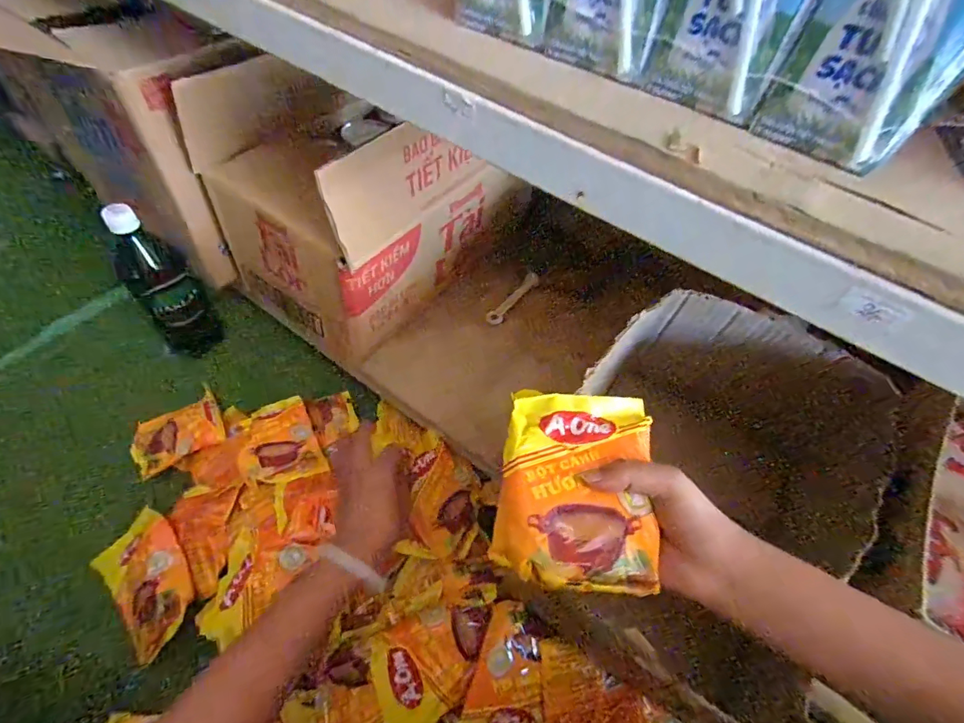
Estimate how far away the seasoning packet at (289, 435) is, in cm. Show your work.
Edges: (238, 461), (316, 436)
True span across the line of sight ~ 10.3 cm
Span in the image = sqrt((316 - 238)**2 + (461 - 436)**2) = 82 px
Focal length ~ 460 px
Distance from the camera = focal length * true span / span in the image = 460 * 10.3 / 82 = 57.8 cm
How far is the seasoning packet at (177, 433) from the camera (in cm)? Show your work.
Edges: (131, 457), (221, 410)
True span across the line of sight ~ 13.6 cm
Span in the image = sqrt((221 - 131)**2 + (457 - 410)**2) = 102 px
Distance from the camera = focal length * true span / span in the image = 460 * 13.6 / 102 = 61.3 cm
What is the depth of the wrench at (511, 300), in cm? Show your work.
Edges: (489, 323), (538, 275)
True span across the line of sight ~ 9.8 cm
Span in the image = sqrt((538 - 489)**2 + (323 - 275)**2) = 69 px
Distance from the camera = focal length * true span / span in the image = 460 * 9.8 / 69 = 65.3 cm
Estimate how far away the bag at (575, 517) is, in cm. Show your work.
Edges: (575, 394), (575, 590)
True span across the line of sight ~ 13.1 cm
Span in the image = 590 - 394 = 196 px
Distance from the camera = focal length * true span / span in the image = 460 * 13.1 / 196 = 30.7 cm
